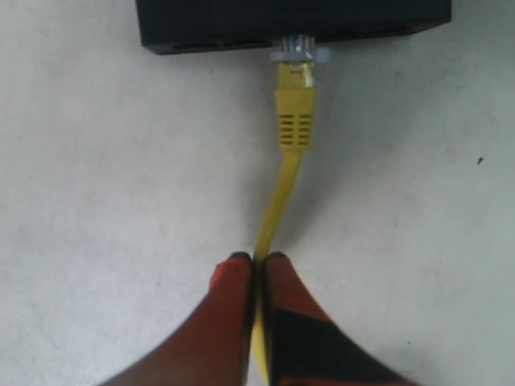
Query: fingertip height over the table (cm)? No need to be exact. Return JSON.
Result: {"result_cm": 2}
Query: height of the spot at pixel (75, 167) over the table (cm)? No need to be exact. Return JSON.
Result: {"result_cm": 0}
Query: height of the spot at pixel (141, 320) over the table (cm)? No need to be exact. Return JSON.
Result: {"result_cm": 0}
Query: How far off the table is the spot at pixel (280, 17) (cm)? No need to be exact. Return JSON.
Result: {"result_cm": 3}
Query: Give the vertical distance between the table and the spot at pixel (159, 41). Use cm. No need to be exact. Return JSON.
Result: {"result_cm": 2}
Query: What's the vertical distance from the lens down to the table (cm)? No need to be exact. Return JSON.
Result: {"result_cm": 13}
